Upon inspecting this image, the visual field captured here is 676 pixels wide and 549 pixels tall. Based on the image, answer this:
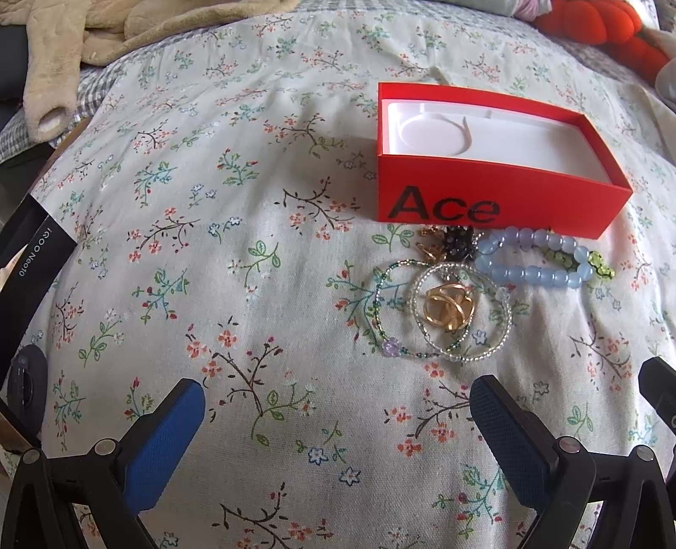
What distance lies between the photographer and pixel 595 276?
167mm

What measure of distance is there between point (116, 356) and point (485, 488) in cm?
22.4

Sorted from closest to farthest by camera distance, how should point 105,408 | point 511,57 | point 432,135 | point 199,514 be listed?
point 199,514, point 105,408, point 432,135, point 511,57

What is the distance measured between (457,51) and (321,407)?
0.465 metres

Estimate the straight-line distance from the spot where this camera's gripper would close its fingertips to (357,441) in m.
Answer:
0.042

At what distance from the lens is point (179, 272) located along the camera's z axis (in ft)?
0.606

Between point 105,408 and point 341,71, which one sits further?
point 341,71

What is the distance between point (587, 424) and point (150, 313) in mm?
269

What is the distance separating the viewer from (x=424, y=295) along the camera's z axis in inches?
6.95

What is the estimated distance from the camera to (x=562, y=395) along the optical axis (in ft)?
0.422

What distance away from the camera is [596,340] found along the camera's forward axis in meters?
0.145

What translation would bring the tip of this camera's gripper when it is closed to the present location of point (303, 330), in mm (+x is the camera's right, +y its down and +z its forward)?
(-19, -9, 38)

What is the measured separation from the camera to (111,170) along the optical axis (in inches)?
9.84

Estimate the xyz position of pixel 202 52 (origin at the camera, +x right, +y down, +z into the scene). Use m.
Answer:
(-0.222, -0.376, 0.363)

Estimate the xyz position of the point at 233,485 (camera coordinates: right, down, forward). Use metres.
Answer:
(-0.052, 0.099, 0.123)

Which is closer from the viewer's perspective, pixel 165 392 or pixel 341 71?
pixel 165 392

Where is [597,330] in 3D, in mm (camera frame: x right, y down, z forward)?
(167, 30, 148)

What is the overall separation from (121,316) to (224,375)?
0.091 meters

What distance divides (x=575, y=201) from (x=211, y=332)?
0.784 feet

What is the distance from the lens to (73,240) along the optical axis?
0.214 metres

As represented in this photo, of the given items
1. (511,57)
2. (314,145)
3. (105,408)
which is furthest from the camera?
(511,57)

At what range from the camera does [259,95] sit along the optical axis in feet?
0.943

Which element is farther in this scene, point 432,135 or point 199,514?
point 432,135

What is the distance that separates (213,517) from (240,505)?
0.059 ft

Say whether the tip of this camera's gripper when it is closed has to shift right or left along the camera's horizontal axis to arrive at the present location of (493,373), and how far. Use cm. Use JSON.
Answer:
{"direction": "right", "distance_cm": 8.5}

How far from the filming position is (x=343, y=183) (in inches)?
8.60

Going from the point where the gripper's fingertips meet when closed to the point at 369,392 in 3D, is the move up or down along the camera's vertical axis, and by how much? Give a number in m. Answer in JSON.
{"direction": "down", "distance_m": 0.019}
